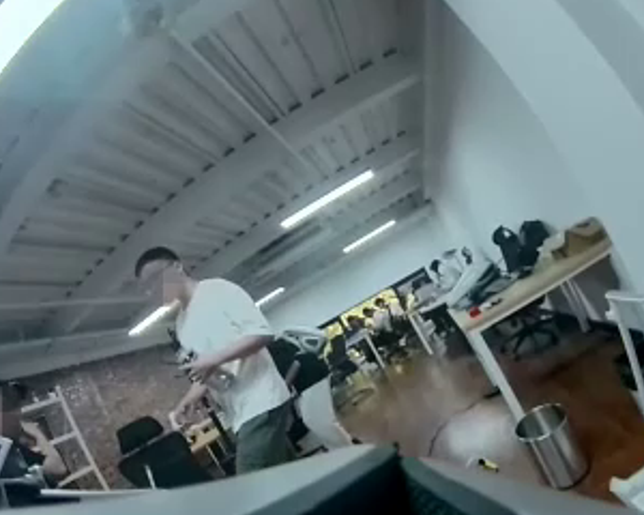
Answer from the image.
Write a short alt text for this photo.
A tilted view of a busy office with a person in a white T-shirt standing near desks and chairs.
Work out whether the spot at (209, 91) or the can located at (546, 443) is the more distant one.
the spot at (209, 91)
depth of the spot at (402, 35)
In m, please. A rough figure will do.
about 2.5 m
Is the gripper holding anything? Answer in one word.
No
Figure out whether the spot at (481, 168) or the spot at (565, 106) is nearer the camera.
the spot at (565, 106)
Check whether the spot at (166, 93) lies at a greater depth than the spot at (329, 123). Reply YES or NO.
NO
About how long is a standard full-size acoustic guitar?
About 1 metre
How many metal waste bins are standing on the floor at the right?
One
